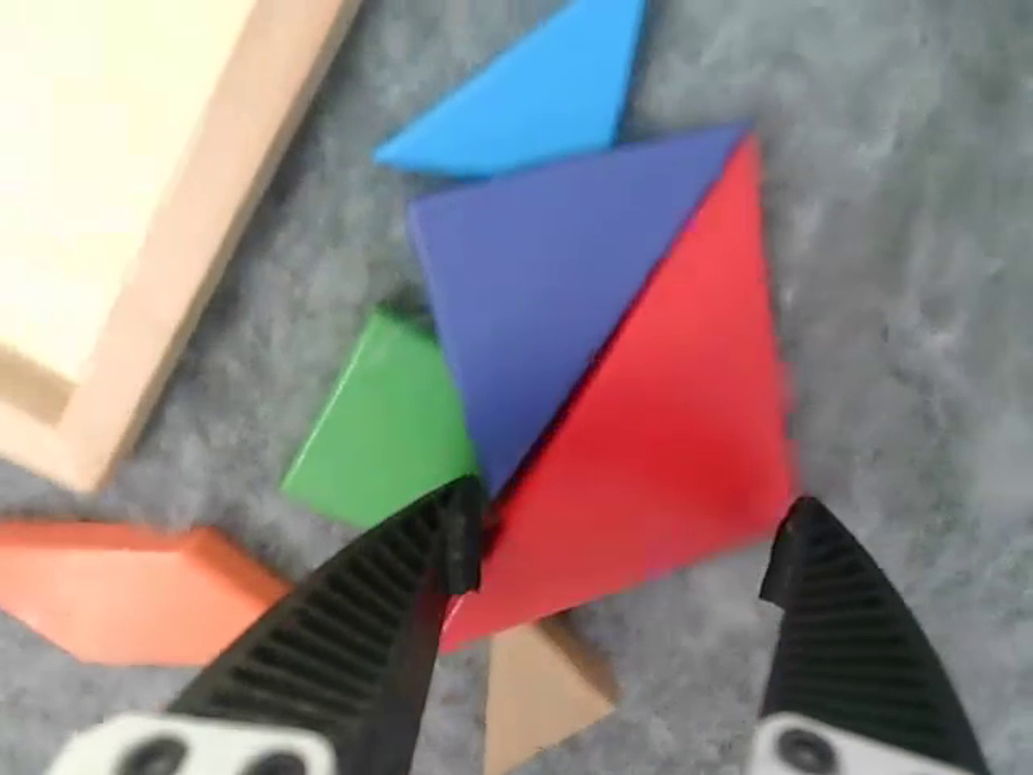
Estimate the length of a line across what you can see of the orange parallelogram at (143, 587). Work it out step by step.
Actual span ≈ 2.6 cm
Opposite edges: (141, 664), (146, 525)
Span in the image = √((146 - 141)² + (664 - 525)²) = 139 px
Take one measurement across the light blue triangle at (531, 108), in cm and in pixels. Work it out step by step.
Actual span ≈ 1.6 cm
Opposite edges: (494, 59), (566, 154)
Span in the image = √((566 - 494)² + (154 - 59)²) = 119 px
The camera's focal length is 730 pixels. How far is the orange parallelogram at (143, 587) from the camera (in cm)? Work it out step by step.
Depth = focal length · actual span / span in the image = 730 · 2.6 / 139 = 13.7 cm
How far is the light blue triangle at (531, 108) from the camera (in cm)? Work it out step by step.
Depth = focal length · actual span / span in the image = 730 · 1.6 / 119 = 9.8 cm
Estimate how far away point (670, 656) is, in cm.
14.6
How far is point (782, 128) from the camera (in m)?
0.112
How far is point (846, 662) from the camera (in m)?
0.085
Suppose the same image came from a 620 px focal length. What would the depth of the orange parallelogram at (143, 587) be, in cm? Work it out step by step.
Depth = focal length · actual span / span in the image = 620 · 2.6 / 139 = 11.6 cm
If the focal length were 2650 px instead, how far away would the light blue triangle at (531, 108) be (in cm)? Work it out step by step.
Depth = focal length · actual span / span in the image = 2650 · 1.6 / 119 = 35.6 cm
